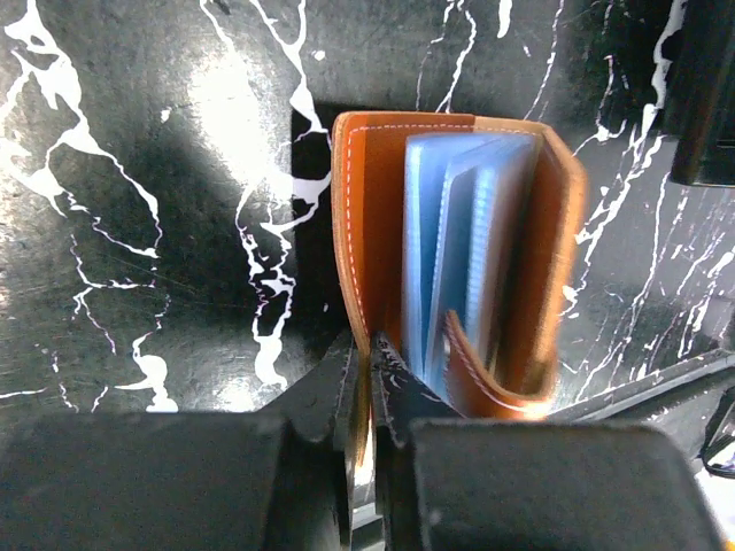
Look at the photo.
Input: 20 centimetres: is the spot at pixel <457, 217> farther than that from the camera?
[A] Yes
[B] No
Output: [B] No
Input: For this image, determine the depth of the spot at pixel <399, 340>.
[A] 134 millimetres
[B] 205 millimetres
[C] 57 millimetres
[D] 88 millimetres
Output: [A] 134 millimetres
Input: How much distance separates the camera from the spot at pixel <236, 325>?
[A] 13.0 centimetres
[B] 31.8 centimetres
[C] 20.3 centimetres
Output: [A] 13.0 centimetres
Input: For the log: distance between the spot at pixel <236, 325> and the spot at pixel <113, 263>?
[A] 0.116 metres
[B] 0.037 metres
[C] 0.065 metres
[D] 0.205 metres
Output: [B] 0.037 metres
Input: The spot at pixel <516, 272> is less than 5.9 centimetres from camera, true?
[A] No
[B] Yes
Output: [A] No
